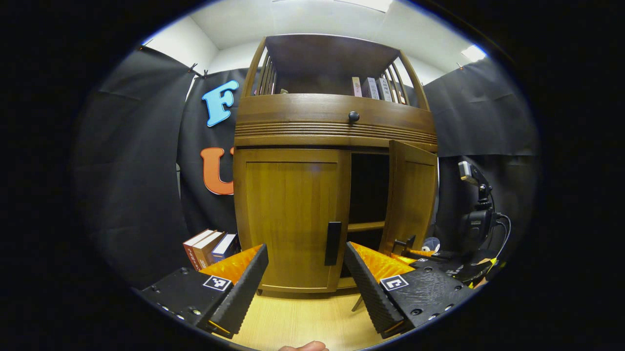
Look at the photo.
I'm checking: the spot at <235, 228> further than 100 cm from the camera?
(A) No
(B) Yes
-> A
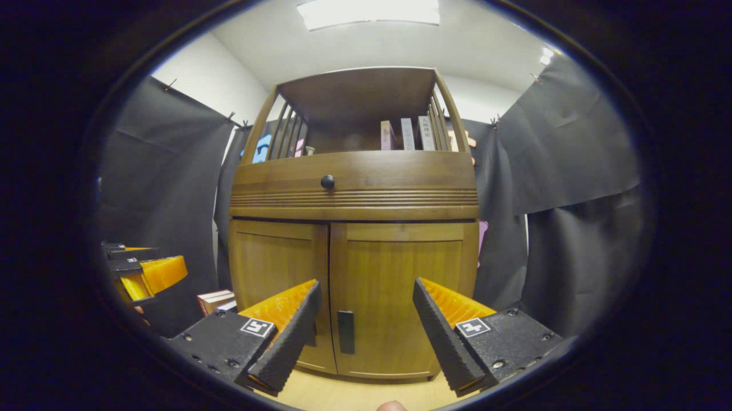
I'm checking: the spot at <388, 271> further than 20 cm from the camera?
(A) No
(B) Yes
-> B
